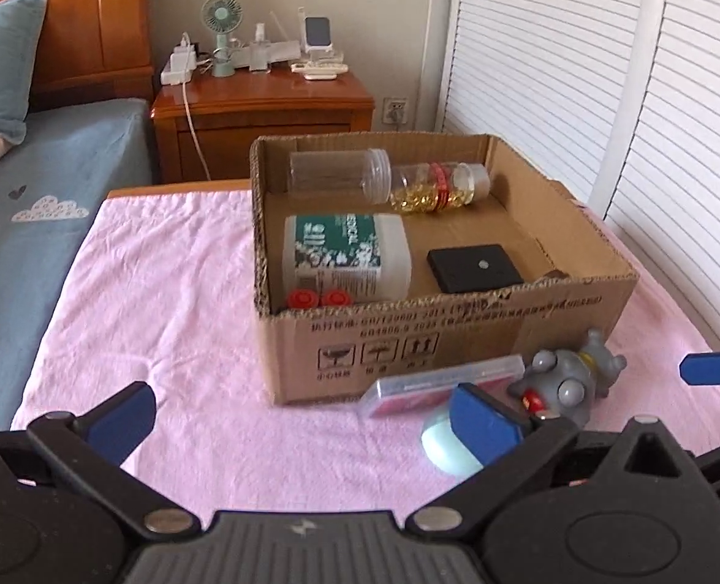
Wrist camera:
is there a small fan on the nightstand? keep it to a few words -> Yes, a small green fan
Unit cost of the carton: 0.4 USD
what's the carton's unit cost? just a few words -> 0.4 USD
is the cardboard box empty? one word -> No
Is the camera closer to the wooden nightstand located at x=260, y=111 than to the pink-covered table located at x=162, y=295? Answer in JSON. -> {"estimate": false}
Which has the larger distance to the camera, the spot at pixel x=638, y=395 or the cardboard box located at x=462, y=320? Answer in JSON. -> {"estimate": "spot at pixel x=638, y=395"}
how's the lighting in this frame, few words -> Soft indoor daylight, adequately lit
What distance is the spot at pixel x=507, y=199 from the camera at, in inches? Answer in JSON. -> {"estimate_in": 17.5}
